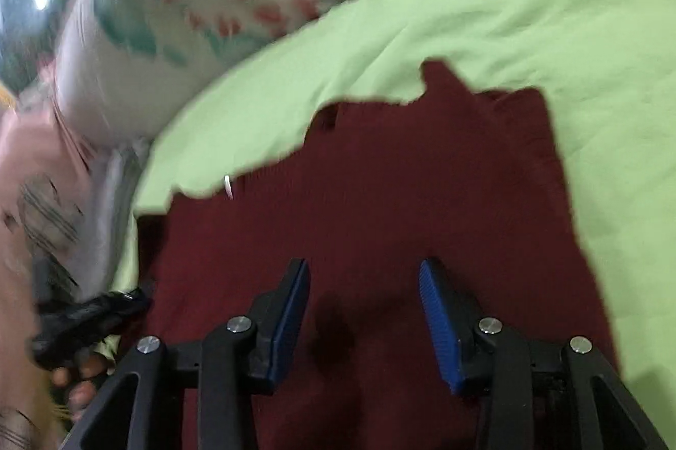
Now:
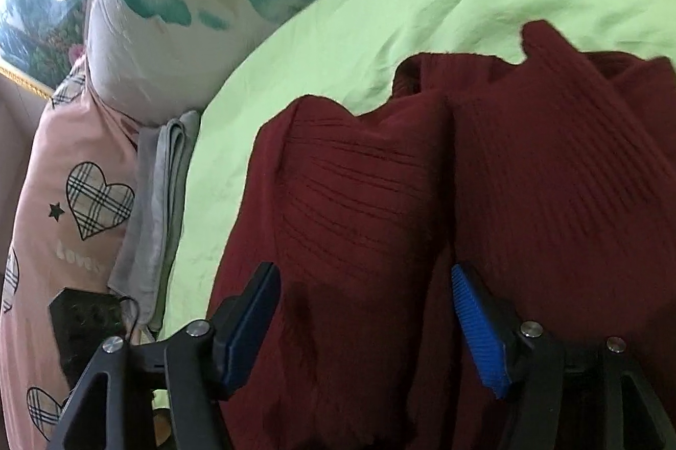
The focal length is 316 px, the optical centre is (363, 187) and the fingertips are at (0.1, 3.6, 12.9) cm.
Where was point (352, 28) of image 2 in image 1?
[292, 75]
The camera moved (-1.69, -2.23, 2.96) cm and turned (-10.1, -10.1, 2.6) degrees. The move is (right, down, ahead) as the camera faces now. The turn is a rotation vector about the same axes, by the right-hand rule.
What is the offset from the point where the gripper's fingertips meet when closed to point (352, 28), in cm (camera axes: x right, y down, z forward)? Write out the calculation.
In image 1: (292, 75)
Lens distortion: too large to triangulate
Estimated depth ≈ 27.0 cm
Right of the camera ≈ -1.1 cm
Down from the camera ≈ -15.0 cm
Offset = (right, down, depth) − fingertips = (-1.1, -15.0, 27.0) − (0.1, 3.6, 12.9) = (-1.2, -18.6, 14.1) cm
Would closing now pinch that exact spot? no
